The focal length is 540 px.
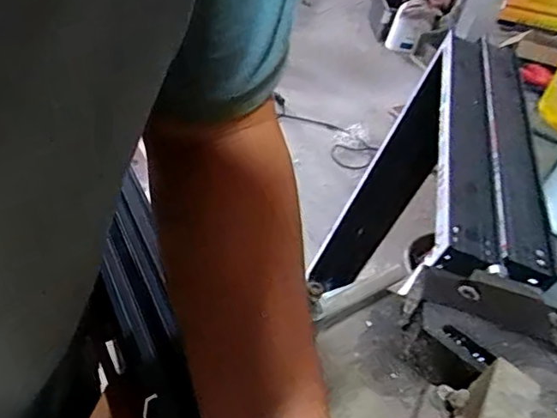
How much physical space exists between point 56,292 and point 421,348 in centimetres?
32.6

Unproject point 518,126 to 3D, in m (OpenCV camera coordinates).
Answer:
(0.412, -0.145, 1.028)

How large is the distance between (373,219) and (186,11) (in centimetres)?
141.8

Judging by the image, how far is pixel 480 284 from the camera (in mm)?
534

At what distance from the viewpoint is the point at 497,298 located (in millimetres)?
528

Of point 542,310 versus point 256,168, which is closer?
point 256,168

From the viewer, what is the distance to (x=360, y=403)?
460 mm

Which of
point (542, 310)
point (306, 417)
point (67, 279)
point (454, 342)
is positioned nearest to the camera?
point (67, 279)

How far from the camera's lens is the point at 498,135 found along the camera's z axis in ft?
3.245

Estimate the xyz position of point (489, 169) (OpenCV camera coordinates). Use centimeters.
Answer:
(31.3, -6.0, 88.0)

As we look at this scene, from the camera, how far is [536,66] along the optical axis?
140.1 cm

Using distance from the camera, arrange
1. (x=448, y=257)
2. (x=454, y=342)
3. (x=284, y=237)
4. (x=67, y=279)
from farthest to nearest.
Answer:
1. (x=448, y=257)
2. (x=454, y=342)
3. (x=284, y=237)
4. (x=67, y=279)

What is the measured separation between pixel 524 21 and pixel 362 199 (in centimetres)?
73.1

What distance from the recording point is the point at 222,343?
32.5 cm

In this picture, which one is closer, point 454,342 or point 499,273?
point 454,342

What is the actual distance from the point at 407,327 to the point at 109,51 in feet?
1.282

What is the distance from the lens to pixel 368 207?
1617mm

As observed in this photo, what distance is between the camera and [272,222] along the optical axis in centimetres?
33.5

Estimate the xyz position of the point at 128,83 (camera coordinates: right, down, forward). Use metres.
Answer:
(-0.063, -0.053, 0.219)

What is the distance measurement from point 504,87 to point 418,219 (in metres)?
0.709

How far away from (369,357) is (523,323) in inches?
5.28

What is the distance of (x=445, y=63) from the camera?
1159 mm
